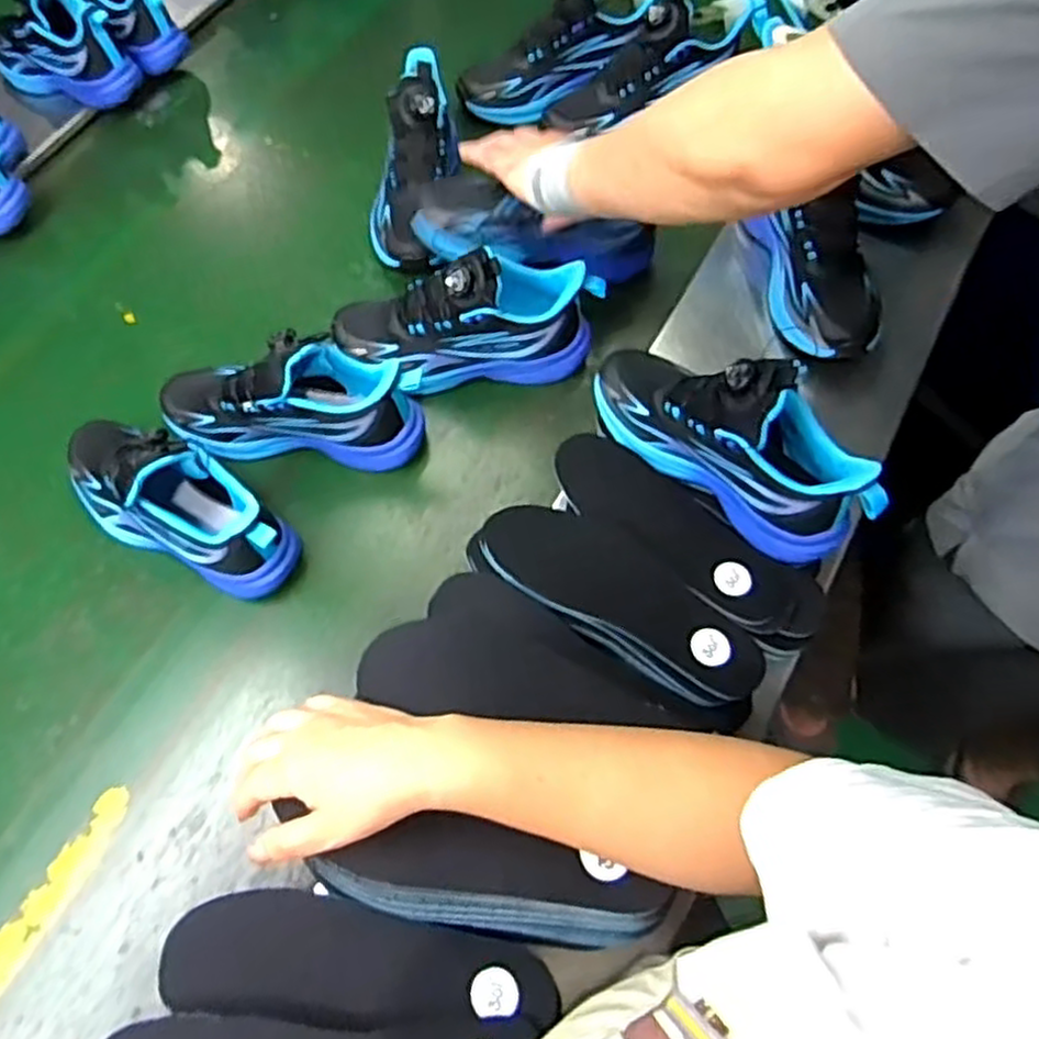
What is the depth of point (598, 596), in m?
0.599
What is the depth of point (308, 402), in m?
0.708
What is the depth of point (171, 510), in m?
0.664
